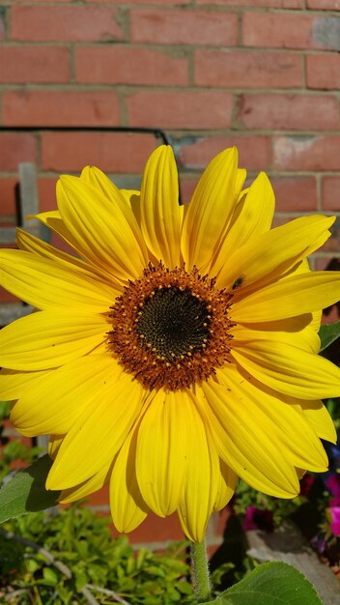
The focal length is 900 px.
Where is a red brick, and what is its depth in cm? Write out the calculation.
Pixel: (96, 151)
Opposite edges: (42, 151), (151, 151)
Size in pixels = 151 − 42 = 109 px
Actual size ≈ 21.5 cm
Depth = focal length × actual size / size in pixels = 900 × 21.5 / 109 = 177.5 cm
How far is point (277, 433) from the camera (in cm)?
79.3
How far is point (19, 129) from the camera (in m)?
1.753
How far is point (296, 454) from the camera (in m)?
0.791
